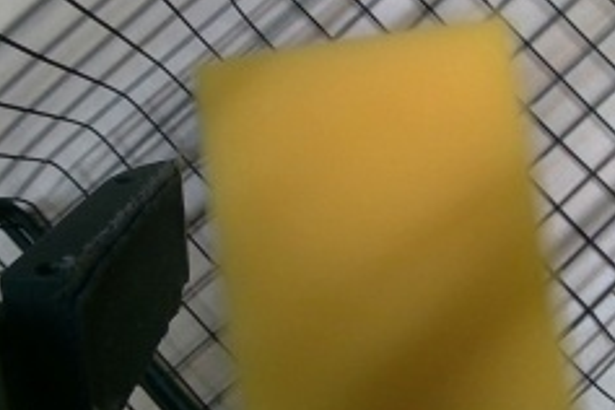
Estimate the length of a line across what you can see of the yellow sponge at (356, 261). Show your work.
Physical size ≈ 6.3 cm
Opposite edges: (225, 278), (534, 240)
Apparent size = √((534 − 225)² + (278 − 240)²) = 311 px
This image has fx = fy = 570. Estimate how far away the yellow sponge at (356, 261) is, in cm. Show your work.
Distance from the camera = focal length × physical size ÷ apparent size = 570 × 6.3 ÷ 311 = 11.5 cm
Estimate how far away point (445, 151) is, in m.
0.118
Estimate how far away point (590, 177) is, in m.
0.155
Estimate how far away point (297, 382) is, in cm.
10.9
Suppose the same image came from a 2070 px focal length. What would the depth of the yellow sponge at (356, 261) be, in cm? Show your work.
Distance from the camera = focal length × physical size ÷ apparent size = 2070 × 6.3 ÷ 311 = 41.9 cm
